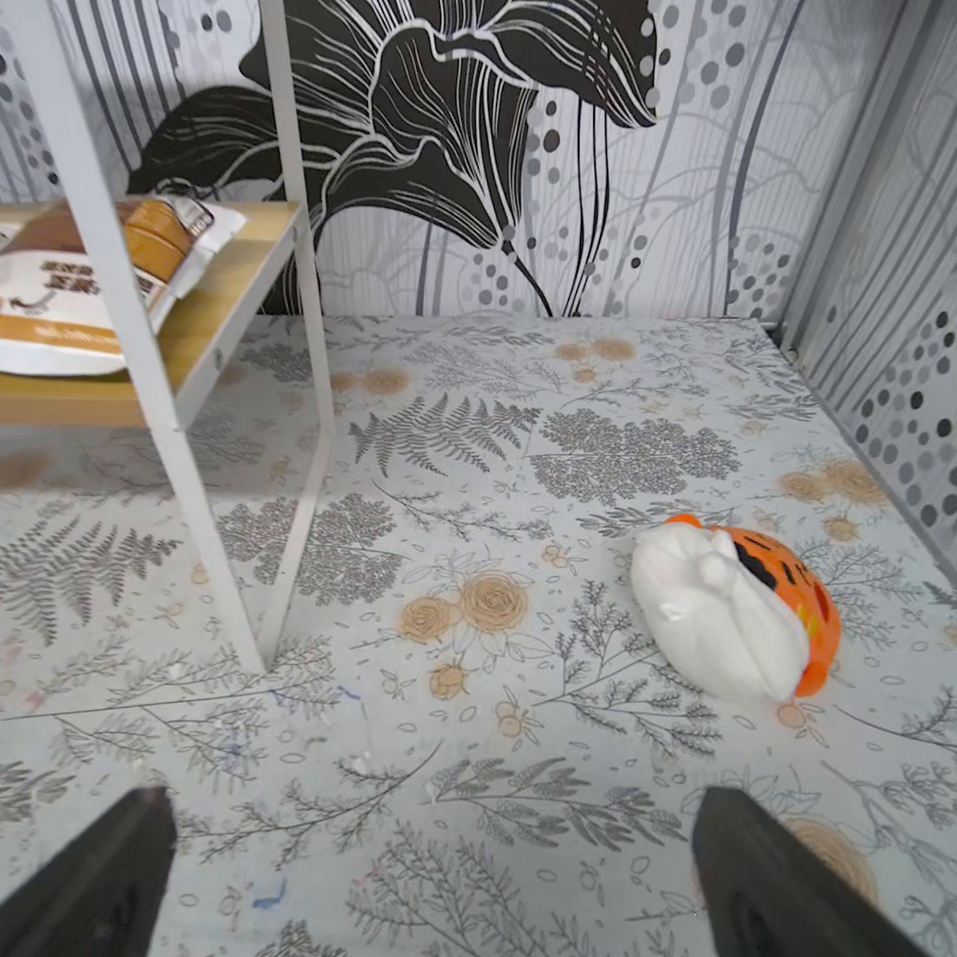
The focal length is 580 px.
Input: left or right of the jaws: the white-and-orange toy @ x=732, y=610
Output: Right.
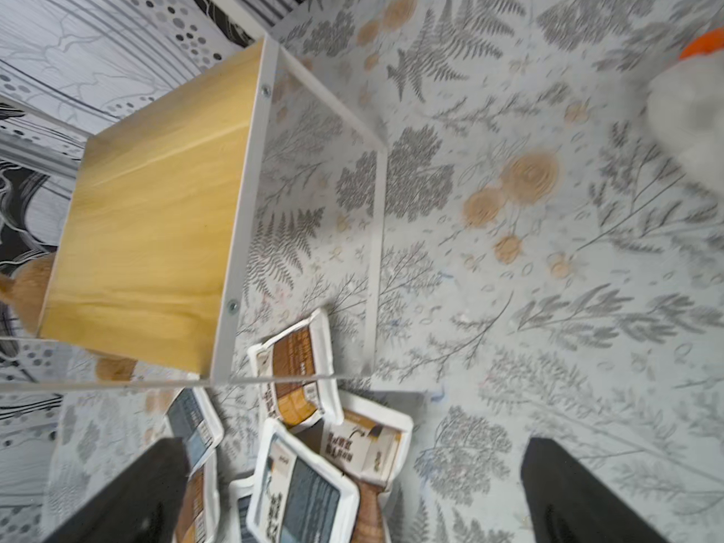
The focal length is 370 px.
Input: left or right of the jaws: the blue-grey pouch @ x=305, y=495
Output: Left.
